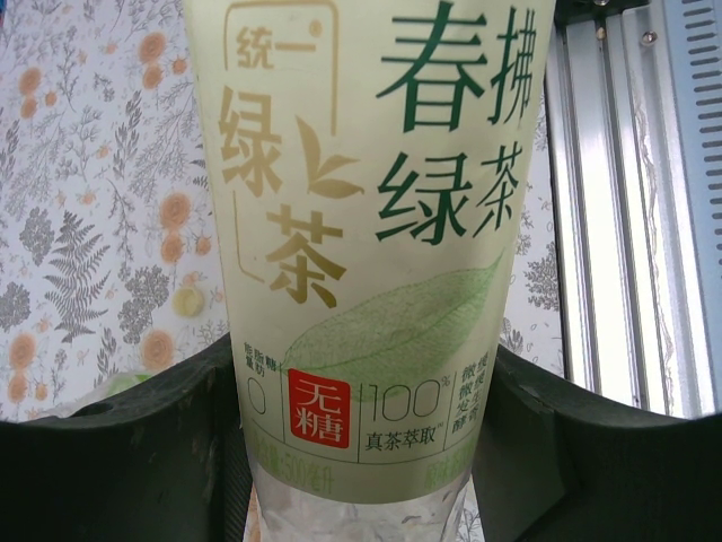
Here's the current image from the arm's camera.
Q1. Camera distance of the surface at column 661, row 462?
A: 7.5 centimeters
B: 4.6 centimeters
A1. B

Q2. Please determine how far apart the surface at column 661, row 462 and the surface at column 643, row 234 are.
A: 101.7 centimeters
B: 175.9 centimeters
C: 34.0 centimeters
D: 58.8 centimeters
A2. C

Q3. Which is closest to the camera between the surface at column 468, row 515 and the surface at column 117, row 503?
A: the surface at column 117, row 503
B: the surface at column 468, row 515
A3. A

